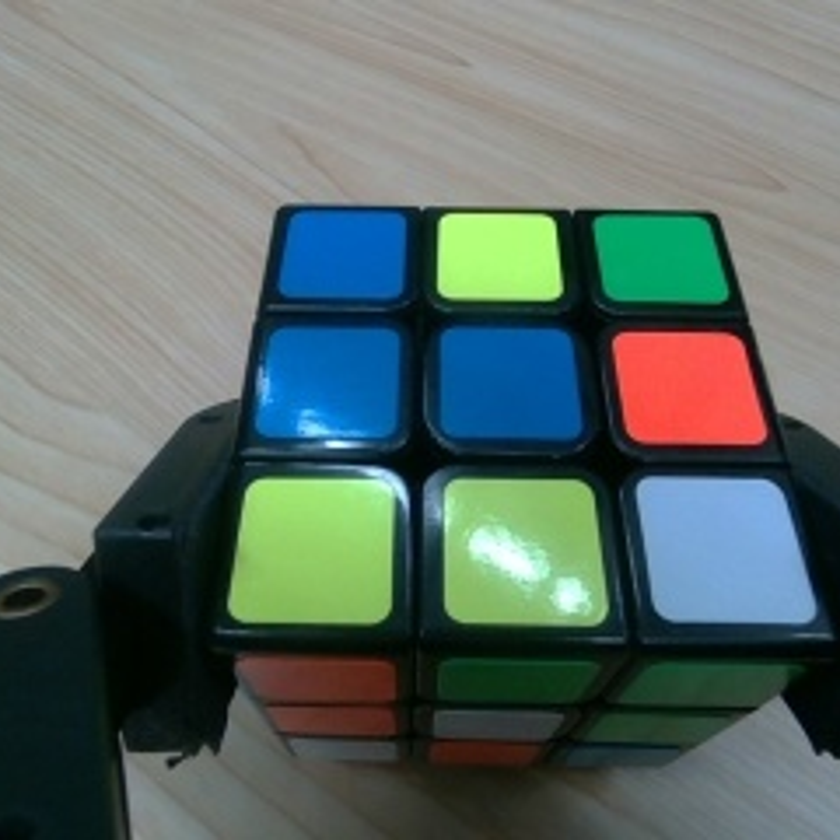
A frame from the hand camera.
Q: gripper aperture needed for the colourful puzzle cube, in inches? A rough figure will do.
A: 2 in.
Q: depth of the colourful puzzle cube
1. 6 in 2. 4 in 3. 3 in
A: 3.
